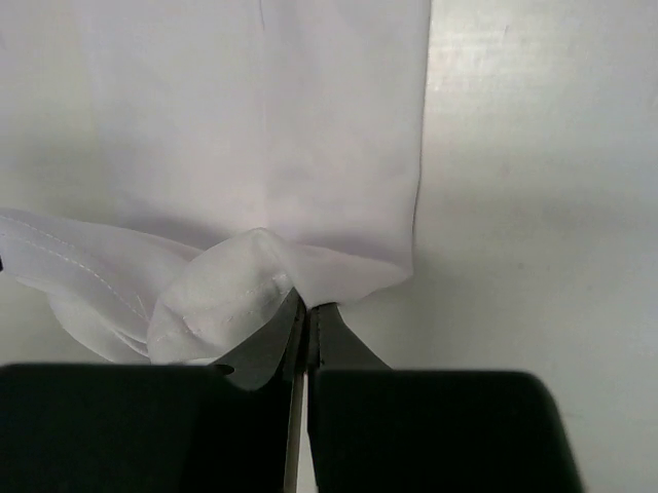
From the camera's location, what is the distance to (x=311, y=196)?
240 mm

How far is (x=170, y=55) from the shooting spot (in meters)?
0.24

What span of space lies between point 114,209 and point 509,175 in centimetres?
25.6

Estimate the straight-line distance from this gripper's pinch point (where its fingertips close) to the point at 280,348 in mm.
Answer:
61

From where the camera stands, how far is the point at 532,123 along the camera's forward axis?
0.649 ft

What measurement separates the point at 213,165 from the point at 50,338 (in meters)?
0.23

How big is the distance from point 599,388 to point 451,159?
155mm

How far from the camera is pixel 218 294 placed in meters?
0.18

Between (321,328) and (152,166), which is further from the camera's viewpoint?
(152,166)

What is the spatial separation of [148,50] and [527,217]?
240 millimetres

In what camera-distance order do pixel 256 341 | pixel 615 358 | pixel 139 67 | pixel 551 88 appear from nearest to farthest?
pixel 256 341, pixel 551 88, pixel 615 358, pixel 139 67

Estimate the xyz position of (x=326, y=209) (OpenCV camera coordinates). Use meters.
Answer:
(-0.002, -0.026, 0.240)

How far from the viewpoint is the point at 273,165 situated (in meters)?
0.24

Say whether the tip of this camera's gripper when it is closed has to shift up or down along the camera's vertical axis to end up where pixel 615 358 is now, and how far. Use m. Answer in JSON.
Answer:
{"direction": "down", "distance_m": 0.042}

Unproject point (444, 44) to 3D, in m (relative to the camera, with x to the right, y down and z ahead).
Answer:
(0.057, -0.104, 0.199)

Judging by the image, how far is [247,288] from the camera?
0.17 meters

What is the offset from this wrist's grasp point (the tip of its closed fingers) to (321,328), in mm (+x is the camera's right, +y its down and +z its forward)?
(4, 3, -47)

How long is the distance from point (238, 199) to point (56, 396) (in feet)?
0.75

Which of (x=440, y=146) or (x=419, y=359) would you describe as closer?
(x=440, y=146)

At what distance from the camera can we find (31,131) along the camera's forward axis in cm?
28.3

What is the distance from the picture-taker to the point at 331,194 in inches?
9.32

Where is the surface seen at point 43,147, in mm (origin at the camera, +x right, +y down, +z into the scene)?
(-204, -75, 284)

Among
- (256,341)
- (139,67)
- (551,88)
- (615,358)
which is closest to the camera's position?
(256,341)

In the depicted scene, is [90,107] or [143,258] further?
[90,107]

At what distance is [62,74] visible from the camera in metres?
0.26

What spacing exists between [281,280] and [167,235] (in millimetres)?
138

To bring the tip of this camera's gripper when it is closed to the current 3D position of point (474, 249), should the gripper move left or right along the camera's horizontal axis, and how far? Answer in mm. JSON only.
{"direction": "right", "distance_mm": 87}
